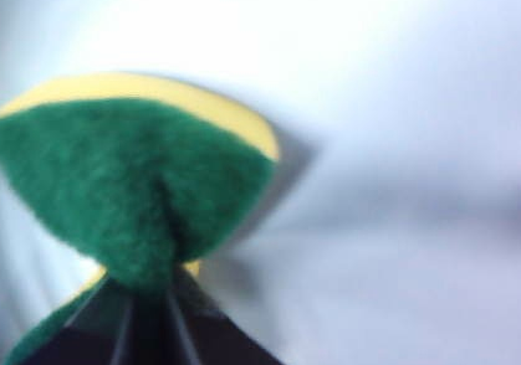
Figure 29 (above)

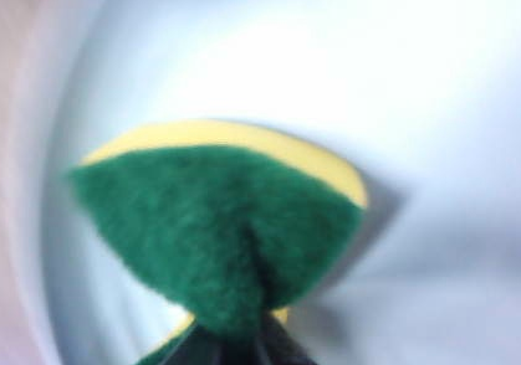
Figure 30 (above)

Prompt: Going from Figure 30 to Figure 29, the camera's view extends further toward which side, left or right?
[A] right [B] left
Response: [A]

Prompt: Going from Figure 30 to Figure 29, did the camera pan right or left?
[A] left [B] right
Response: [B]

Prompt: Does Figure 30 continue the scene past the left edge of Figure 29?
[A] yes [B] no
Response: [A]

